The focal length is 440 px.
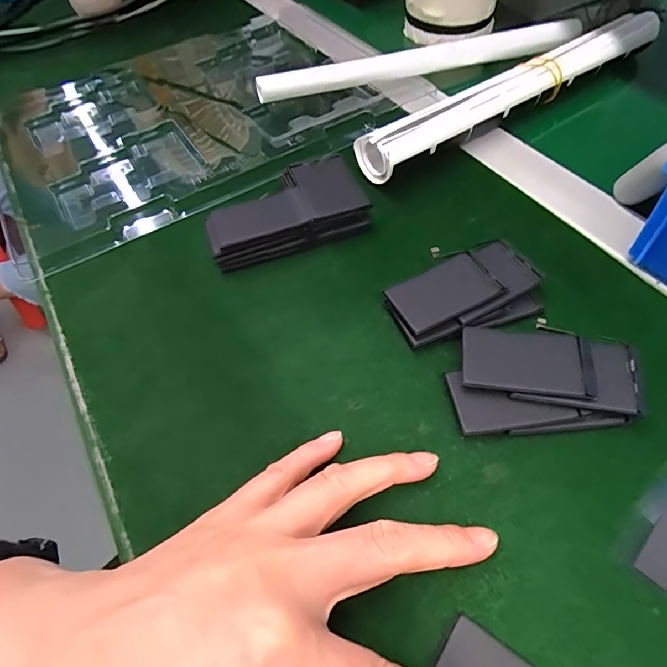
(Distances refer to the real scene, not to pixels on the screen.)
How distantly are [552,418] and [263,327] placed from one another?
0.154 metres

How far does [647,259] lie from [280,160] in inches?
9.54

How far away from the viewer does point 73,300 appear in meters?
0.279

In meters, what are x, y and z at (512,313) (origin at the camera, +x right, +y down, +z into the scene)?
(0.097, -0.011, 0.240)

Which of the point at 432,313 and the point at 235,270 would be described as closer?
the point at 432,313

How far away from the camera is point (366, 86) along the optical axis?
372mm

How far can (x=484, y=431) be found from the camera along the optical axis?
0.202 m

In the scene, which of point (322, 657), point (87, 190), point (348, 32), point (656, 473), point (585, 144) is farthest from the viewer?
point (585, 144)

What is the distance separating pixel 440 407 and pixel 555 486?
0.059 metres

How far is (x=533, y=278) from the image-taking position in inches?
9.73

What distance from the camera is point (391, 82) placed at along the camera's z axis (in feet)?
1.239

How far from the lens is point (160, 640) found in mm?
133

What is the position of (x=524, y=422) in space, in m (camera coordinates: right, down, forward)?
(0.087, 0.040, 0.202)

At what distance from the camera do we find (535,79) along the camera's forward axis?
33.0 centimetres

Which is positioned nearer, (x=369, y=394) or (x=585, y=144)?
(x=369, y=394)

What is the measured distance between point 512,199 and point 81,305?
0.282m

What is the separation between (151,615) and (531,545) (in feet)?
0.472

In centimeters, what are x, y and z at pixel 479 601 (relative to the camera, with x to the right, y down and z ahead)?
(5.6, 10.3, 17.0)

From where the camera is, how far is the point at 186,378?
0.237 metres

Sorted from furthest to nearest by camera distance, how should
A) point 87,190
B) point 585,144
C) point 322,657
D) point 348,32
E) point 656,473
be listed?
1. point 585,144
2. point 348,32
3. point 87,190
4. point 656,473
5. point 322,657

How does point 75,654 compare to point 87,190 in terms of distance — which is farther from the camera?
point 87,190

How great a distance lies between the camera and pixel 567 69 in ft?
1.117

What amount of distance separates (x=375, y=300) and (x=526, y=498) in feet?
0.412
